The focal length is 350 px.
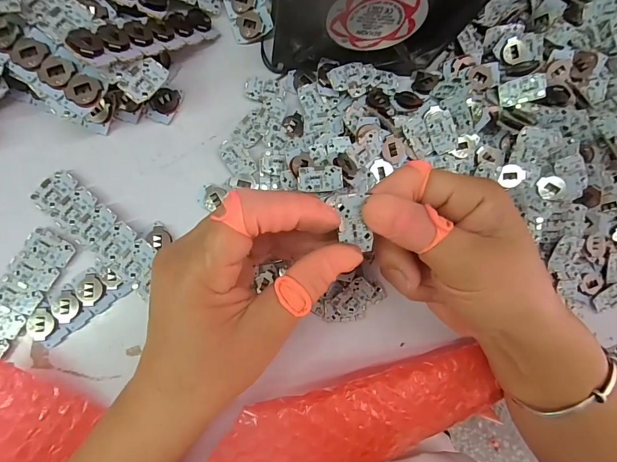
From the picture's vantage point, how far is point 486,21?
0.946ft

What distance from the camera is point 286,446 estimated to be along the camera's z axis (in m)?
0.18

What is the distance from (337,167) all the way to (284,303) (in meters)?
0.11

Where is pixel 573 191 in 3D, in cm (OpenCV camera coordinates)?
(19.8, -2.9, 27.1)

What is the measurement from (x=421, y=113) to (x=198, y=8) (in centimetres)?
18.0

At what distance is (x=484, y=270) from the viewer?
0.577ft

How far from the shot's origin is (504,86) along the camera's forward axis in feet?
0.91

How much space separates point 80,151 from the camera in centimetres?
24.1

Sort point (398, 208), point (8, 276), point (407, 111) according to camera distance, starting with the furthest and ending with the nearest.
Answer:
point (407, 111) → point (8, 276) → point (398, 208)

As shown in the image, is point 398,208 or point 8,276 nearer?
point 398,208

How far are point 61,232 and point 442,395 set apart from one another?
276 millimetres

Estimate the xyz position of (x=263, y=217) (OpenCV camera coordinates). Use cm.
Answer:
(-1.9, -0.5, 14.5)

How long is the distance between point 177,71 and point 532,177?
276 mm

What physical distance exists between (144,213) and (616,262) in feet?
1.20

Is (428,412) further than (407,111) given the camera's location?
No

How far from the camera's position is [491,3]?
292 mm

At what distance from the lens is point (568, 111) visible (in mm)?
273

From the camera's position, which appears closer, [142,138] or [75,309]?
[75,309]

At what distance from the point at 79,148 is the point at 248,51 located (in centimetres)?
14.1

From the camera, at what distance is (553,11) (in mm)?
287

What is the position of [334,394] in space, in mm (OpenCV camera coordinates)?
(15, 93, 192)

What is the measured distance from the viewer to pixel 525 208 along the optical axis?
0.885ft

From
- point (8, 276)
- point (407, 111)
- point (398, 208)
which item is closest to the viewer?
point (398, 208)
